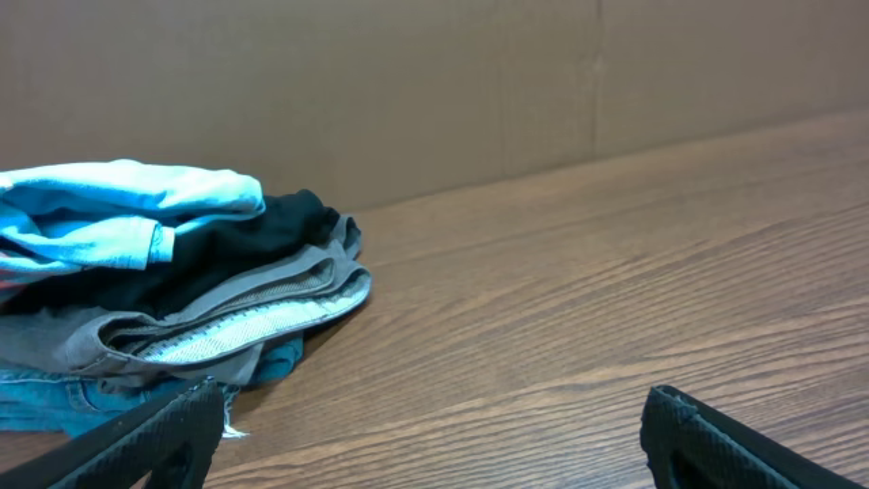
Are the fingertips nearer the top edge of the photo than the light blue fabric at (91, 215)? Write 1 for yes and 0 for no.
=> 0
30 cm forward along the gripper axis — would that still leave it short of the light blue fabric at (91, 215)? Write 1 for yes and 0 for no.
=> 0
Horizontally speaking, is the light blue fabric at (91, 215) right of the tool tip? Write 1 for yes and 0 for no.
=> 0
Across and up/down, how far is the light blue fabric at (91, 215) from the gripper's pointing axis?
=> left: 21.3 cm and down: 3.0 cm
